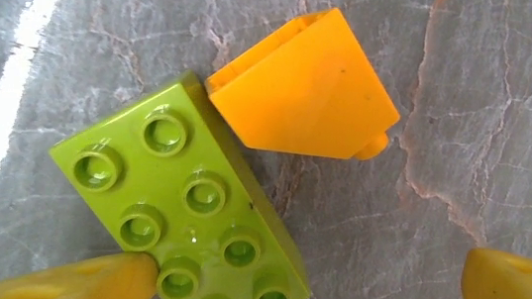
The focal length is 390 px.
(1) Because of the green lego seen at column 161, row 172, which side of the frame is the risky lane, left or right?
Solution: Left
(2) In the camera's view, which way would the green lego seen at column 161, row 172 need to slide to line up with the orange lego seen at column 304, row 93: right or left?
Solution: Right
